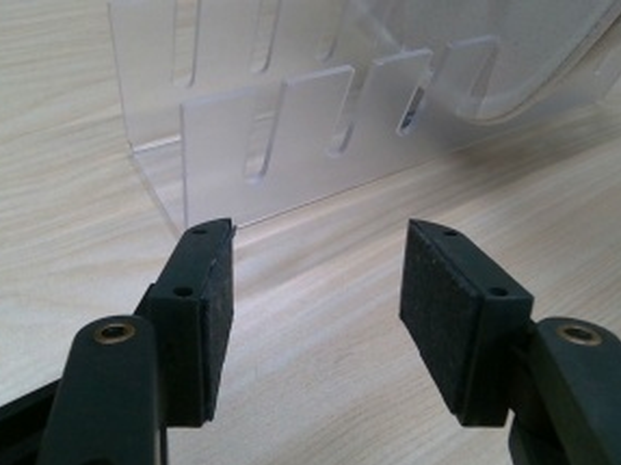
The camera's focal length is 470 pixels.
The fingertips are 7.1 centimeters off the work surface.
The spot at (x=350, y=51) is 2.9 centimeters above the work surface.
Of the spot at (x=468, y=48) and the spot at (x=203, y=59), the spot at (x=203, y=59) is lower.
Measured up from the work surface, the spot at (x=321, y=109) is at 5.4 centimeters.
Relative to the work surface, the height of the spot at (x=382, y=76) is 6.2 centimeters.
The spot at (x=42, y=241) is 0.0 centimeters above the work surface.
